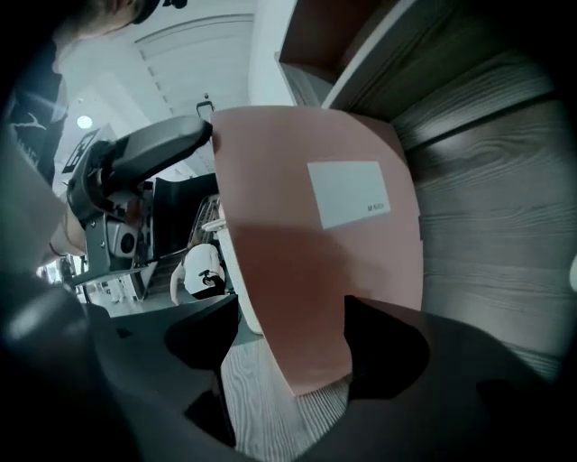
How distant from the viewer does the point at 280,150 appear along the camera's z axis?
0.322 feet

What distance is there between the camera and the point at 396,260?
12.9 centimetres

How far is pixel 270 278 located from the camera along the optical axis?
0.098 m

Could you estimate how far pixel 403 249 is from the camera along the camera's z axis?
133 millimetres

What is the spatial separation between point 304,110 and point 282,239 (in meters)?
0.120

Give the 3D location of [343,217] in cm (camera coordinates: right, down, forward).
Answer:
(4.6, -1.2, 11.1)

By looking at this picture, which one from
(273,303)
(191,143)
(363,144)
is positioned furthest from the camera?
(363,144)

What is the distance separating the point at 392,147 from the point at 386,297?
18.1 cm

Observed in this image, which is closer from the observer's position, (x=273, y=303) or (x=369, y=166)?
(x=273, y=303)

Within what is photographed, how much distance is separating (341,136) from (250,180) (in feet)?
0.316

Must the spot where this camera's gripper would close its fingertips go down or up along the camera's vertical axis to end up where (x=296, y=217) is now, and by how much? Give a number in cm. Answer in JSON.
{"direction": "up", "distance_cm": 6.3}

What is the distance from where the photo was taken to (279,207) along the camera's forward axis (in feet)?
0.323

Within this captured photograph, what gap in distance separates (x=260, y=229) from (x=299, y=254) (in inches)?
1.36

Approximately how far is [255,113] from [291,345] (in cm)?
20.4

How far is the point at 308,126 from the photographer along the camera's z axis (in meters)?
0.104

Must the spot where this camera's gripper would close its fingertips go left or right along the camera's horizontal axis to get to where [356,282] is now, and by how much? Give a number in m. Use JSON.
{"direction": "right", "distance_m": 0.069}

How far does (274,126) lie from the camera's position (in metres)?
0.097

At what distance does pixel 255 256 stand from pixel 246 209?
0.034 metres

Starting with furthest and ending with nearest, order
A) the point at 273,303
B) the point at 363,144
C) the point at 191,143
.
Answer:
1. the point at 363,144
2. the point at 273,303
3. the point at 191,143

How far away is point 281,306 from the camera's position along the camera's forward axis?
0.327 feet

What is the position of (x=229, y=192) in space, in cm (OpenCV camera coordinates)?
(-4.3, -2.7, 9.0)

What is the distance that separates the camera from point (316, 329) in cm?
10.7

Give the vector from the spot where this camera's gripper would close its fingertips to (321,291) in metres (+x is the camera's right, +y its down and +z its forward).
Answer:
(0.033, -0.002, 0.000)

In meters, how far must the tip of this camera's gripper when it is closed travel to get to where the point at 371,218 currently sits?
0.108

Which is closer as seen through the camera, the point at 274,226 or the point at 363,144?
the point at 274,226

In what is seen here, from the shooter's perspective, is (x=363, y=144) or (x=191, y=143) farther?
(x=363, y=144)

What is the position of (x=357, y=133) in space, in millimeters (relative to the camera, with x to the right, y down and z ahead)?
(71, -101, 117)
